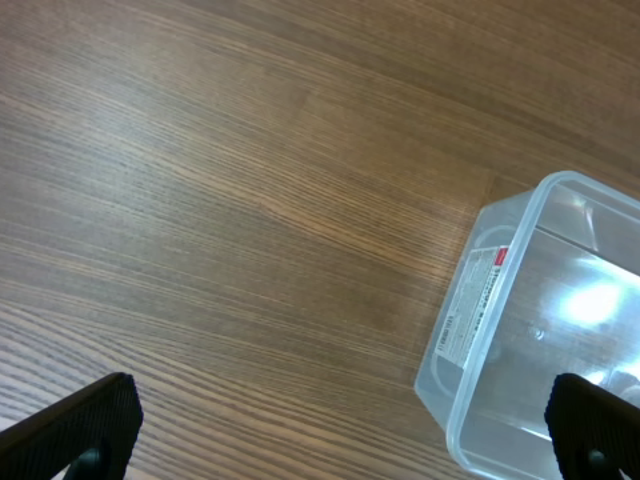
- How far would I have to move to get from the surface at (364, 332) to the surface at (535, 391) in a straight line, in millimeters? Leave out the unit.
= 153
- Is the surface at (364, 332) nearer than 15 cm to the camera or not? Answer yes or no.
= No
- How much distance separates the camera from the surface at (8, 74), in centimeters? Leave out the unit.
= 30.7
